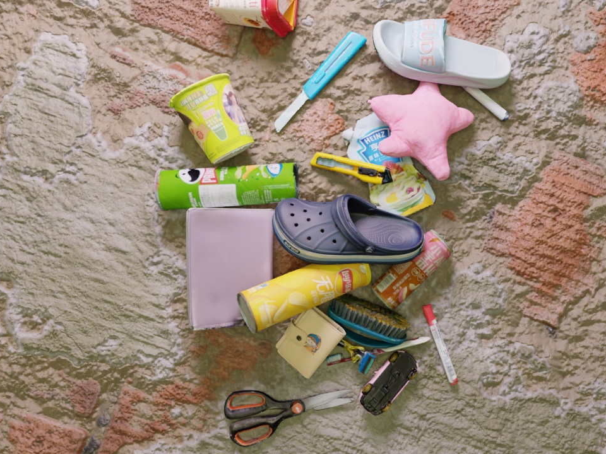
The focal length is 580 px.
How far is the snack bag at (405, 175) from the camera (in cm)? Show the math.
Edge pixels: (357, 120), (422, 208)
Real size across the line of sight ≈ 19.1 cm
Size in the image = √((422 - 357)² + (208 - 120)²) = 109 px
Depth = focal length × real size / size in the image = 580 × 19.1 / 109 = 101.6 cm
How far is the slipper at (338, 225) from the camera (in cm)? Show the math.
Edge pixels: (273, 230), (422, 230)
Real size across the line of sight ≈ 24.1 cm
Size in the image = 422 - 273 = 149 px
Depth = focal length × real size / size in the image = 580 × 24.1 / 149 = 93.8 cm
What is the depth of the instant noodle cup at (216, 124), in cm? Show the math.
Edge pixels: (195, 82), (232, 157)
Real size across the line of sight ≈ 14.0 cm
Size in the image = √((232 - 195)² + (157 - 82)²) = 84 px
Depth = focal length × real size / size in the image = 580 × 14.0 / 84 = 96.7 cm
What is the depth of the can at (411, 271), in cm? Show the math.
Edge pixels: (380, 299), (442, 238)
Real size across the line of sight ≈ 14.9 cm
Size in the image = √((442 - 380)² + (299 - 238)²) = 87 px
Depth = focal length × real size / size in the image = 580 × 14.9 / 87 = 99.3 cm
